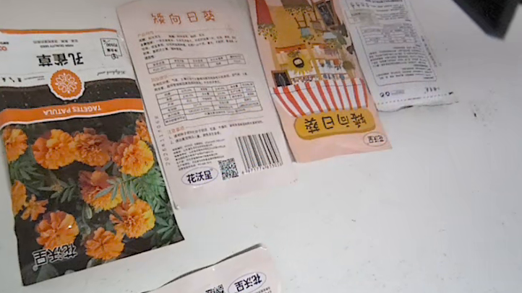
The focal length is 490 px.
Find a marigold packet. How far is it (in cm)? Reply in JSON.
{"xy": [88, 191], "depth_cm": 34.1}
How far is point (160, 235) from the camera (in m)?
0.35
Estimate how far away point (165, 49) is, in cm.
40.7
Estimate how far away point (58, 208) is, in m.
0.33
